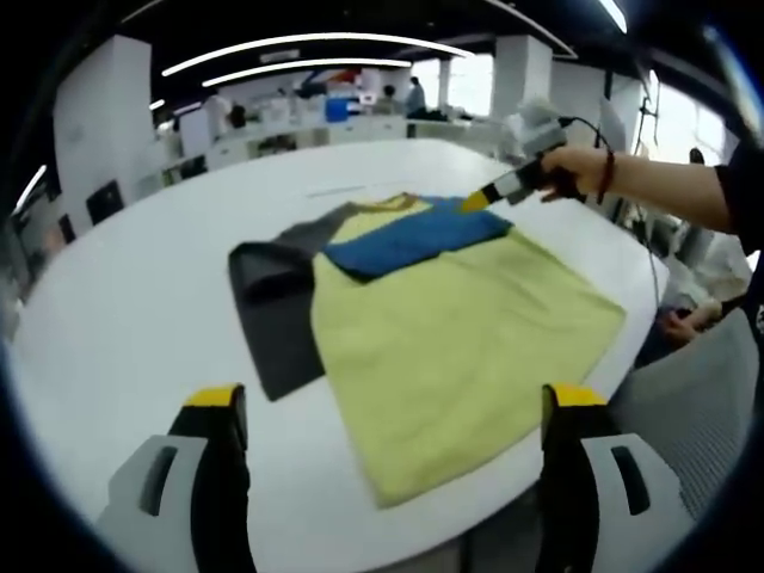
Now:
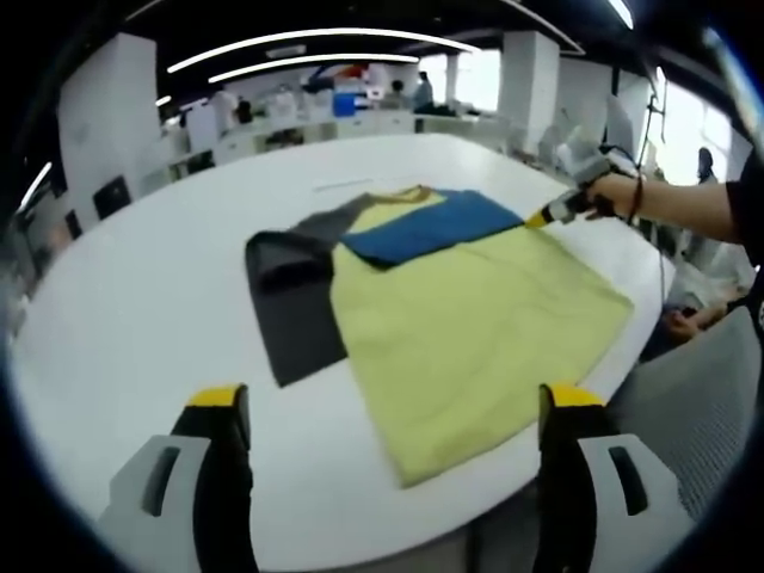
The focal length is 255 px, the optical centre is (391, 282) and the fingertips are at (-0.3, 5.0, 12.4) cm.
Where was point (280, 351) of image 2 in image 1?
[266, 364]
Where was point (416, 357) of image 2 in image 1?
[395, 374]
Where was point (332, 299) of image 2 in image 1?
[312, 313]
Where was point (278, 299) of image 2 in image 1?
[262, 311]
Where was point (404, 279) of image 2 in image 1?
[385, 292]
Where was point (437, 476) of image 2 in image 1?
[417, 497]
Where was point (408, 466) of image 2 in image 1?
[387, 487]
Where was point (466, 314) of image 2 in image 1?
[448, 327]
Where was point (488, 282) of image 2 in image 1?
[473, 293]
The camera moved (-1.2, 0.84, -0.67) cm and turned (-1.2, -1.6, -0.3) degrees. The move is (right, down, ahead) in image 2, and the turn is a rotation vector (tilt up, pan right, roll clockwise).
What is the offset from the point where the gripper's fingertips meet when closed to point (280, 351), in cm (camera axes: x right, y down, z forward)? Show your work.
In image 1: (266, 364)
Lens distortion: too large to triangulate
Depth by eye ≈ 21.6 cm
Right of the camera ≈ -10.4 cm
Down from the camera ≈ 6.4 cm
Offset = (right, down, depth) − fingertips = (-10.4, 6.4, 21.6) − (-0.3, 5.0, 12.4) = (-10.1, 1.4, 9.2) cm
Would closing now pinch that exact spot? no
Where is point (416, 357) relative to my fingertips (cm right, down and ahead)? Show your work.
In image 1: (395, 374)
Lens distortion: too large to triangulate
Depth by eye ≈ 21.2 cm
Right of the camera ≈ 2.1 cm
Down from the camera ≈ 6.5 cm
Offset = (right, down, depth) − fingertips = (2.1, 6.5, 21.2) − (-0.3, 5.0, 12.4) = (2.4, 1.5, 8.8) cm
Would closing now pinch that exact spot? no
